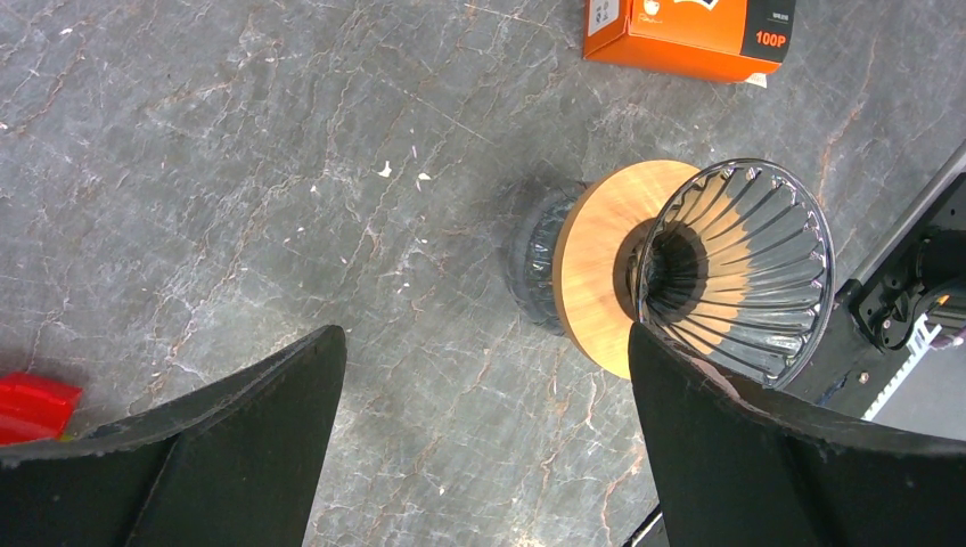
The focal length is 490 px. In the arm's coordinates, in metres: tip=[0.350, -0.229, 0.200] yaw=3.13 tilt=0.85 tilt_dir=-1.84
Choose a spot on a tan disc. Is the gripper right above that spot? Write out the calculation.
Tan disc: at (605, 227)
Spot straight below the gripper: (405, 285)
Gap right in the image ≈ 0.089 m
Gap up in the image ≈ 0.036 m
Image right, in the arm's axes = (cos(yaw), sin(yaw)) = (cos(3.13), sin(3.13)) = (-1.000, 0.012)
Image up, in the arm's axes = (-sin(yaw), cos(yaw)) = (-0.012, -1.000)
Move = gap right × image right + gap up × image up = 0.089 × (-1.000, 0.012) + 0.036 × (-0.012, -1.000) = (-0.089, -0.035) m
New position = tip + move = (0.350, -0.229) + (-0.089, -0.035) = (0.261, -0.264) m
Length of the move = √((-0.089)² + (-0.035)²) = 0.096 m
Lined up (within 0.02 m)? 0.096 ≥ 0.02, so no
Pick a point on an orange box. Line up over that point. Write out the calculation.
Orange box: at (715, 40)
Spot straight below the gripper: (405, 285)
Gap right in the image ≈ 0.196 m
Gap up in the image ≈ 0.160 m
Image right, in the arm's axes = (cos(yaw), sin(yaw)) = (cos(3.13), sin(3.13)) = (-1.000, 0.012)
Image up, in the arm's axes = (-sin(yaw), cos(yaw)) = (-0.012, -1.000)
Move = gap right × image right + gap up × image up = 0.196 × (-1.000, 0.012) + 0.160 × (-0.012, -1.000) = (-0.198, -0.158) m
New position = tip + move = (0.350, -0.229) + (-0.198, -0.158) = (0.152, -0.387) m
Length of the move = √((-0.198)² + (-0.158)²) = 0.253 m
Lined up to begin with (within 0.02 m)? 0.253 ≥ 0.02, so no
